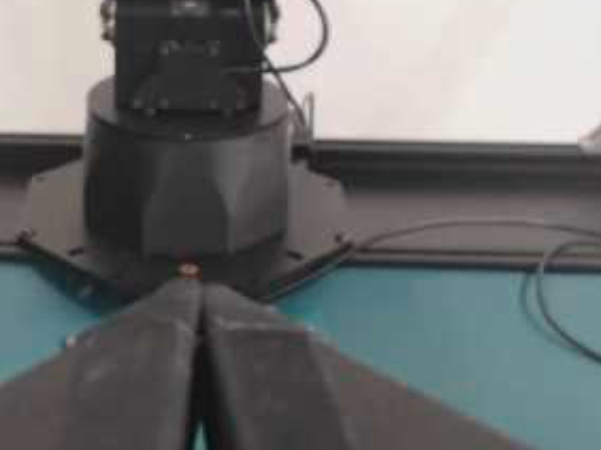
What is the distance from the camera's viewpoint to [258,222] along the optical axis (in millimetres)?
754

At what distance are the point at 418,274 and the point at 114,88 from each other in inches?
7.98

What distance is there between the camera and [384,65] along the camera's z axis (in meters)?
1.139

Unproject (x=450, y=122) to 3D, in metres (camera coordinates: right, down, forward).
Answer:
(0.125, -0.086, 1.164)

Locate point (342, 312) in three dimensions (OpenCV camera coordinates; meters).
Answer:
(0.022, 0.047, 0.733)

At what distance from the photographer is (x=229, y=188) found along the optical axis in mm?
728

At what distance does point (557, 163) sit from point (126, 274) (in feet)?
1.102

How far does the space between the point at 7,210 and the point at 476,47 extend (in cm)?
45.8

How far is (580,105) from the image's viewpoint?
1.157 metres

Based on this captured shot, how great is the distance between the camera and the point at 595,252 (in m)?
0.821

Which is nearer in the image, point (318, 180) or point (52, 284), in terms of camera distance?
point (52, 284)

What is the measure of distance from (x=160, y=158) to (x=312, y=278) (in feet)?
0.360

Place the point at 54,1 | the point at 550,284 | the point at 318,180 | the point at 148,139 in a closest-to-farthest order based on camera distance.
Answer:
the point at 148,139 → the point at 550,284 → the point at 318,180 → the point at 54,1

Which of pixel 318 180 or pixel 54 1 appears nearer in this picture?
pixel 318 180

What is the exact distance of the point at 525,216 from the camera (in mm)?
860

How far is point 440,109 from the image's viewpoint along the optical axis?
1158mm

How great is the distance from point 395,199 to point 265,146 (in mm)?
168

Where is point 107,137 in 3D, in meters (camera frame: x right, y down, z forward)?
(-0.104, -0.047, 0.727)

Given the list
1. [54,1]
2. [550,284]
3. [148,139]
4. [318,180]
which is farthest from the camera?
[54,1]

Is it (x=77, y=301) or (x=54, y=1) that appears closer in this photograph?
(x=77, y=301)

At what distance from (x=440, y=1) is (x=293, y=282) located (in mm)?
446

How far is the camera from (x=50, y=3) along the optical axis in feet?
3.491

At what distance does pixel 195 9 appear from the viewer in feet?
2.281
